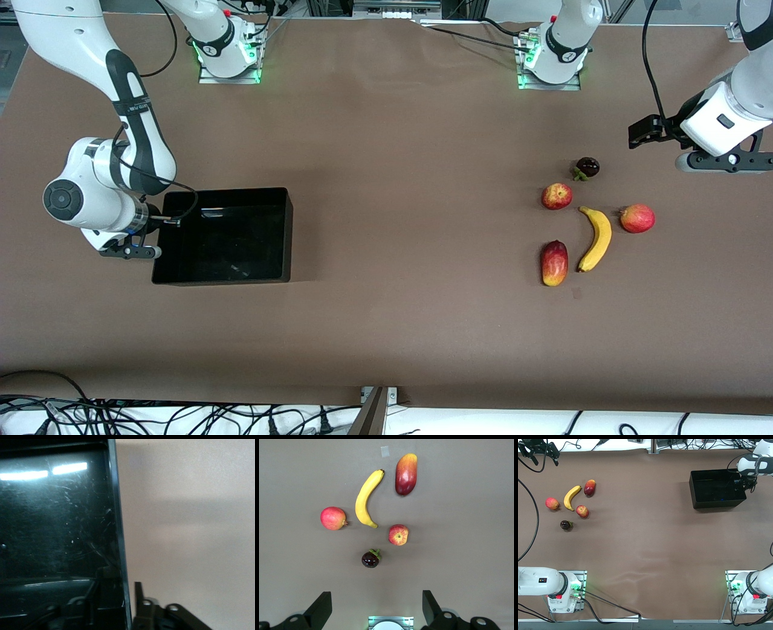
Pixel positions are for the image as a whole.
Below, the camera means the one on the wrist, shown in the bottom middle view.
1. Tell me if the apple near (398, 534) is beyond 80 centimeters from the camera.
No
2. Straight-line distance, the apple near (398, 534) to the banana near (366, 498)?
15.6 centimeters
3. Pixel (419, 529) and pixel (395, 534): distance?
10.4 centimeters
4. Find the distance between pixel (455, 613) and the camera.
65.0 centimeters
